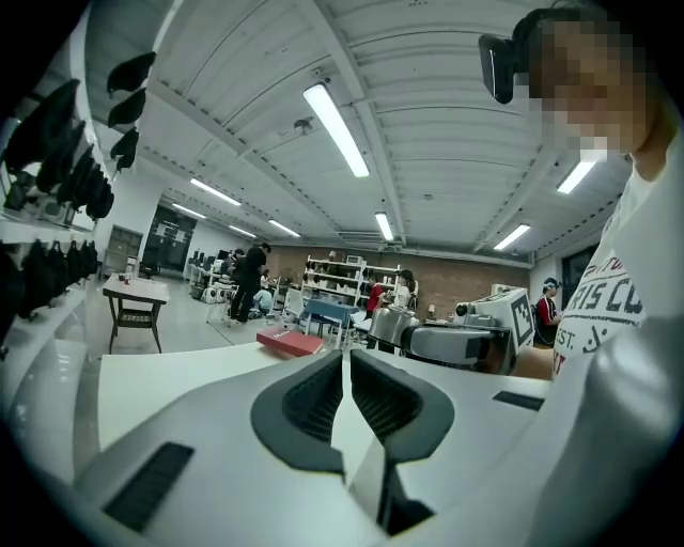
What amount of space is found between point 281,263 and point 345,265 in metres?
2.477

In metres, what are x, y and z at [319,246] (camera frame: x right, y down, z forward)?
(-0.814, -0.850, 5.265)

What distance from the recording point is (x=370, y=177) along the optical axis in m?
2.401

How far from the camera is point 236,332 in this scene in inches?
93.91

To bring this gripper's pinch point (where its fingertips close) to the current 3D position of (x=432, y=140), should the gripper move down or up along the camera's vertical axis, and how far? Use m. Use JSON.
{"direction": "up", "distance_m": 1.571}

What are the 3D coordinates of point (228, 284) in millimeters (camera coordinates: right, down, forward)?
(-2117, 237, 2597)

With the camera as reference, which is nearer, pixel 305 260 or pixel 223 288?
pixel 223 288

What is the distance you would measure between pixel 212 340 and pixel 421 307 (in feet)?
15.210

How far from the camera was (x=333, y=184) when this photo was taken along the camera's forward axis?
2.776 meters

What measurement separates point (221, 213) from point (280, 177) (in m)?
3.601

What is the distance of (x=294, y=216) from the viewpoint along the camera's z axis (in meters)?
4.527

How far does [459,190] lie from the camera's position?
208.0 cm

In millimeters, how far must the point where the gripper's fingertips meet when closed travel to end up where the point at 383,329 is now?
41

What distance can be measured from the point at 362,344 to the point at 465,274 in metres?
3.367

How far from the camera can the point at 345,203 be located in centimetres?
338.0

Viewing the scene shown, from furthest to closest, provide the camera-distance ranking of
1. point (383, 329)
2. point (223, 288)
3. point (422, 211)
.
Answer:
point (422, 211), point (223, 288), point (383, 329)

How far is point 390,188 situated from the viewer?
7.319 ft

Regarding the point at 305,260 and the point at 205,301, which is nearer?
the point at 205,301

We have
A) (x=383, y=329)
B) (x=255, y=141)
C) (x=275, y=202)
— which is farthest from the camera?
(x=275, y=202)

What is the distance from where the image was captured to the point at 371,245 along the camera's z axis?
4744 millimetres

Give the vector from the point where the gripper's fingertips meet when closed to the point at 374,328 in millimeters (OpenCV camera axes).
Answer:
(22, 1, 38)

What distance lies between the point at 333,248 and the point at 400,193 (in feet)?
9.445

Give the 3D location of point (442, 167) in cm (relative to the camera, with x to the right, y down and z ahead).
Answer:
(134.2, -141.9, 175.8)

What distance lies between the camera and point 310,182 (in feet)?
9.247

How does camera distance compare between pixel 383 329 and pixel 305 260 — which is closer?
pixel 383 329

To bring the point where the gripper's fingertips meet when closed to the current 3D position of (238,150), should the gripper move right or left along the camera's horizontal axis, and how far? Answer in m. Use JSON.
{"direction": "left", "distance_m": 1.564}

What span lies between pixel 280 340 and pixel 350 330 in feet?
8.290
